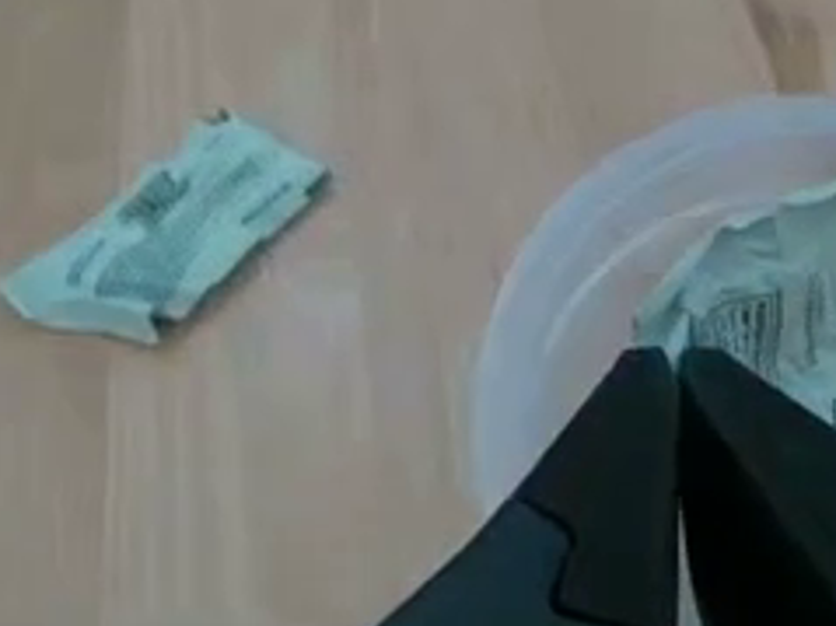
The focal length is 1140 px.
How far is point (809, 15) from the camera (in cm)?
26.0
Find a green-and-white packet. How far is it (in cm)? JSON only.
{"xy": [127, 274], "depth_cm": 21.0}
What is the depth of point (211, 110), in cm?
23.7
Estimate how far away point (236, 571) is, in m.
0.181
